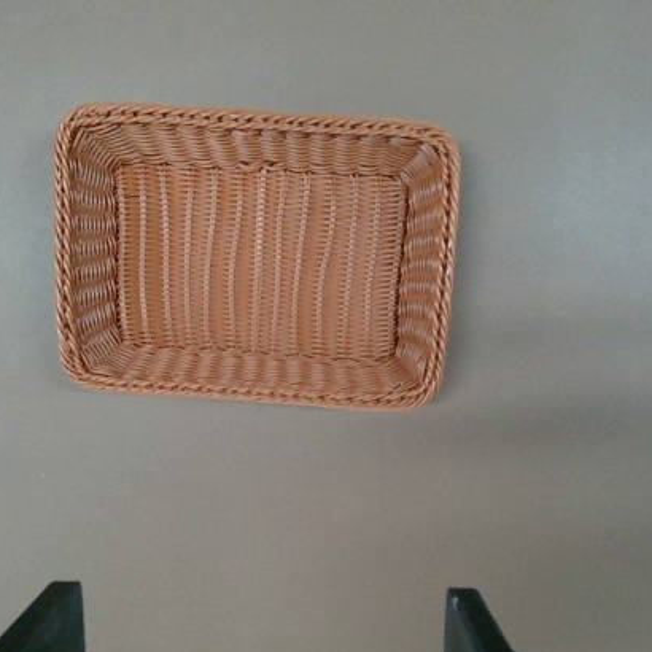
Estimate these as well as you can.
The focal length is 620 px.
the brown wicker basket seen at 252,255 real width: 24.4 cm
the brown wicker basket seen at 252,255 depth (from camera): 58.9 cm
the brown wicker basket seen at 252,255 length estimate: 34.2 cm
